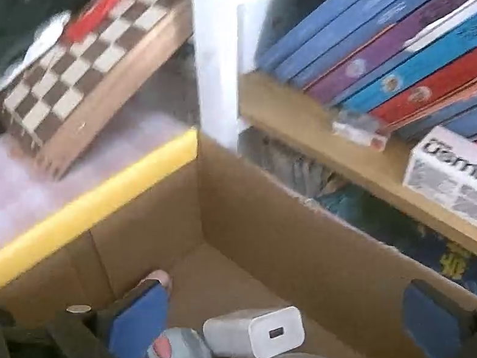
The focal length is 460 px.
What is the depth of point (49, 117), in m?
0.413
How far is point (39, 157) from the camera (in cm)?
39.7
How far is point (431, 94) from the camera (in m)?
0.386
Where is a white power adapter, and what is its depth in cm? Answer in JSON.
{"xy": [259, 335], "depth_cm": 26.1}
